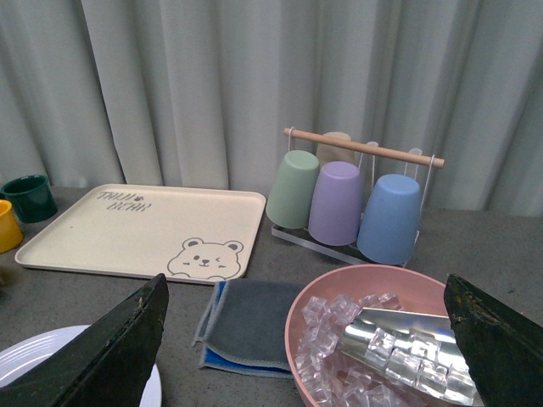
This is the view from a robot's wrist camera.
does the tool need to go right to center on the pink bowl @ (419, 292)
yes
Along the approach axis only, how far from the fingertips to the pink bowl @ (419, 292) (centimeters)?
about 20.0 cm
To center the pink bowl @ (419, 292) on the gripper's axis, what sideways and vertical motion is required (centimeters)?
right: 15.5 cm; down: 19.9 cm
